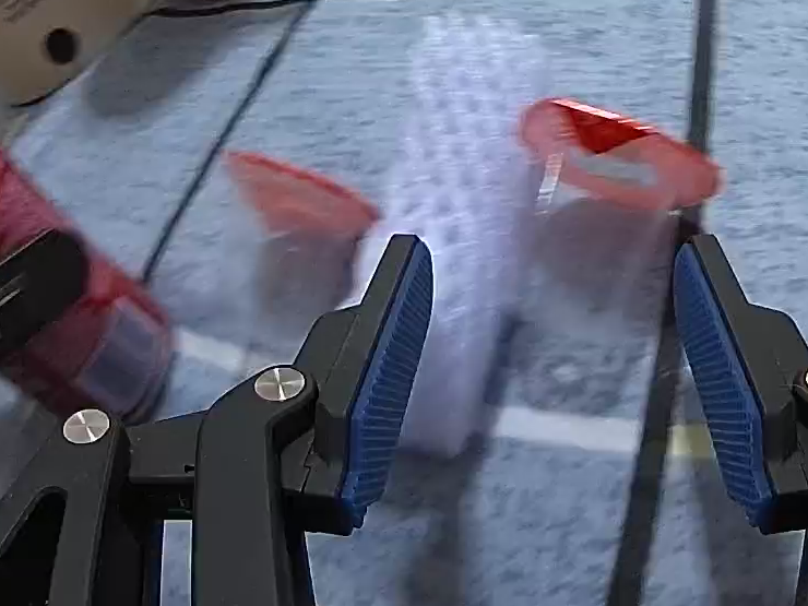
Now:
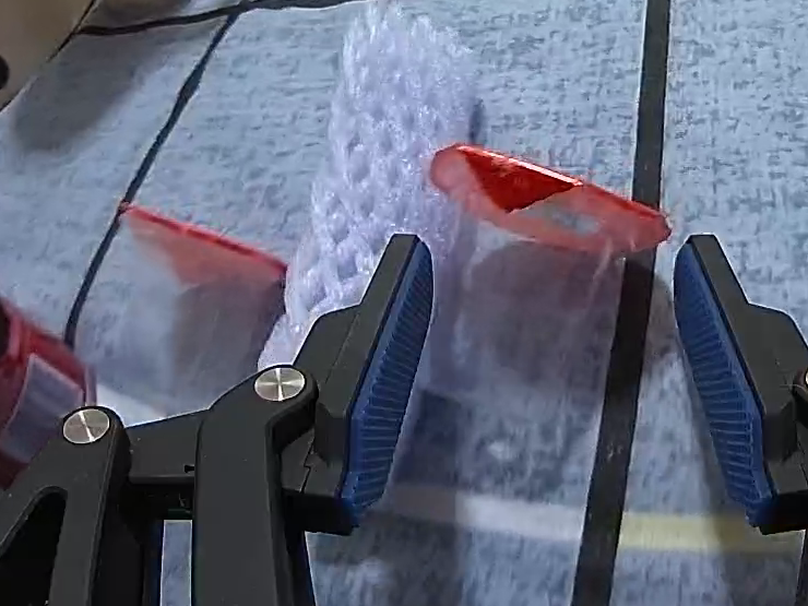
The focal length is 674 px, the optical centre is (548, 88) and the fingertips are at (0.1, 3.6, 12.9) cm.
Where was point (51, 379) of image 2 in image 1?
[134, 321]
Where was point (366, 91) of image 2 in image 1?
[439, 73]
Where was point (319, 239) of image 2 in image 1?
[392, 209]
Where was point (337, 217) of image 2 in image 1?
[409, 191]
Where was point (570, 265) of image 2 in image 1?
[627, 219]
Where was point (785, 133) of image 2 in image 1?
out of view
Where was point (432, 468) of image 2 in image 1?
[505, 389]
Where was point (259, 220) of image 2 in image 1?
[343, 179]
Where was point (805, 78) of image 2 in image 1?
out of view
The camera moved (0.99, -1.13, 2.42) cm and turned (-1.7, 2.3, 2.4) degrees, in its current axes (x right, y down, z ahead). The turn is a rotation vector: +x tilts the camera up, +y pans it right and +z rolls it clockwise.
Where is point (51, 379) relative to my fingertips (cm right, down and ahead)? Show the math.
In image 1: (134, 321)
Lens distortion: too large to triangulate
Depth by eye ≈ 11.5 cm
Right of the camera ≈ -11.7 cm
Down from the camera ≈ 6.8 cm
From the fingertips = (right, down, depth) − fingertips = (-11.7, 6.8, 11.5) − (0.1, 3.6, 12.9) = (-11.8, 3.2, -1.4) cm
Between the fingers? no
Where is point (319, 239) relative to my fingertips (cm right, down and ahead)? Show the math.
In image 1: (392, 209)
Lens distortion: too large to triangulate
Depth by eye ≈ 12.5 cm
Right of the camera ≈ -4.5 cm
Down from the camera ≈ 3.0 cm
From the fingertips = (right, down, depth) − fingertips = (-4.5, 3.0, 12.5) − (0.1, 3.6, 12.9) = (-4.6, -0.6, -0.4) cm
Between the fingers? maybe
